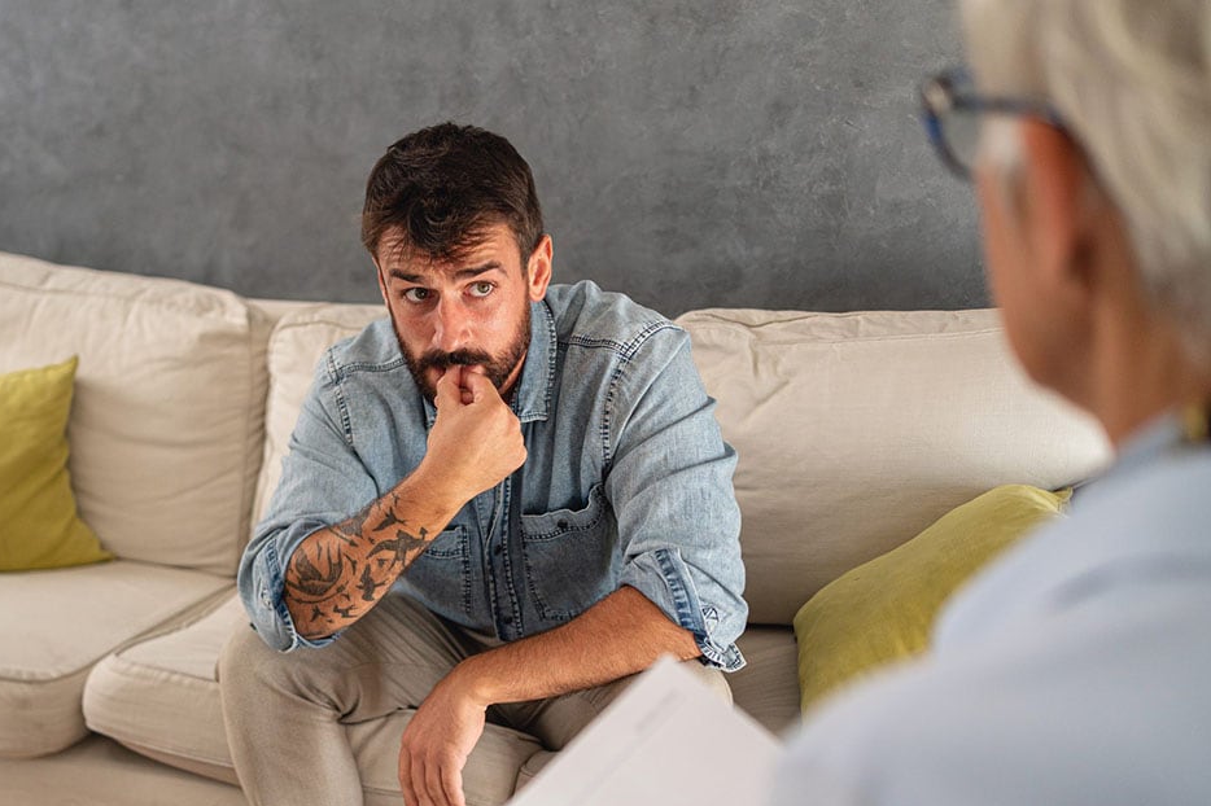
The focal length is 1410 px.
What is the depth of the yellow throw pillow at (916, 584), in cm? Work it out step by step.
Edge pixels: (798, 664), (1068, 503)
Real size ≈ 37.6 cm
Apparent size = √((1068 − 798)² + (664 − 503)²) = 314 px
Depth = focal length × real size ÷ apparent size = 1410 × 37.6 ÷ 314 = 168.8 cm
